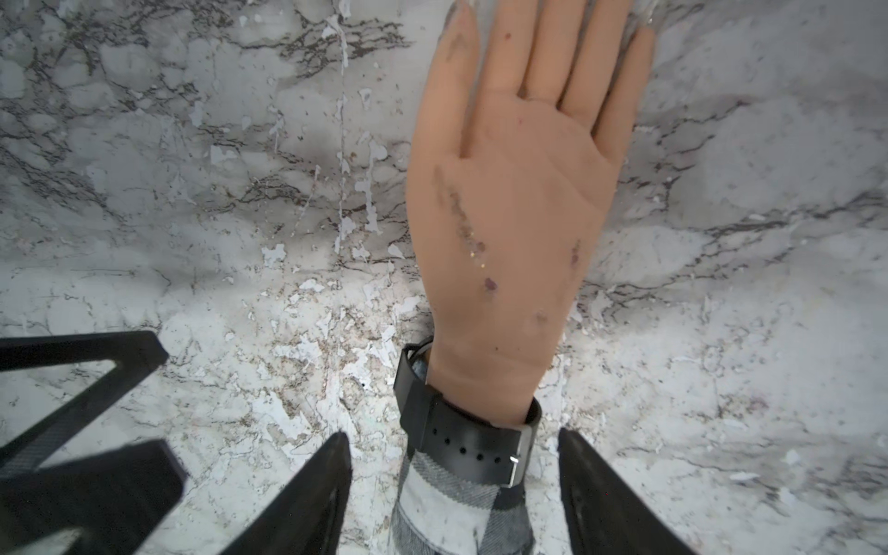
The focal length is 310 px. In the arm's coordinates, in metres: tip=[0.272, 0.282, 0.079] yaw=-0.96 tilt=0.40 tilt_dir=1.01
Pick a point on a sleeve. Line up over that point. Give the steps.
Sleeve: at (451, 515)
Where the gripper would land: (455, 420)
Gap right in the picture ≈ -0.001 m
Gap up in the picture ≈ -0.035 m
Picture right, in the arm's axes = (cos(yaw), sin(yaw)) = (cos(-0.96), sin(-0.96)) = (0.574, -0.819)
Picture up, in the arm's axes = (-sin(yaw), cos(yaw)) = (0.819, 0.574)
Move = gap right × picture right + gap up × picture up = -0.001 × (0.574, -0.819) + (-0.035) × (0.819, 0.574) = (-0.029, -0.019) m
New position = tip + move = (0.272, 0.282) + (-0.029, -0.019) = (0.243, 0.263) m
Distance to move = √((-0.029)² + (-0.019)²) = 0.035 m
Lined up to begin with (within 0.02 m)? 0.035 ≥ 0.02, so no
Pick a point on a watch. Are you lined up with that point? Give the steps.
Watch: at (482, 449)
Where the gripper would land: (455, 420)
Gap right in the picture ≈ 0.010 m
Gap up in the picture ≈ -0.009 m
Picture right, in the arm's axes = (cos(yaw), sin(yaw)) = (cos(-0.96), sin(-0.96)) = (0.574, -0.819)
Picture up, in the arm's axes = (-sin(yaw), cos(yaw)) = (0.819, 0.574)
Move = gap right × picture right + gap up × picture up = 0.010 × (0.574, -0.819) + (-0.009) × (0.819, 0.574) = (-0.002, -0.013) m
New position = tip + move = (0.272, 0.282) + (-0.002, -0.013) = (0.270, 0.269) m
Distance to move = √((-0.002)² + (-0.013)²) = 0.013 m
Lined up (within 0.02 m)? 0.013 < 0.02, so yes
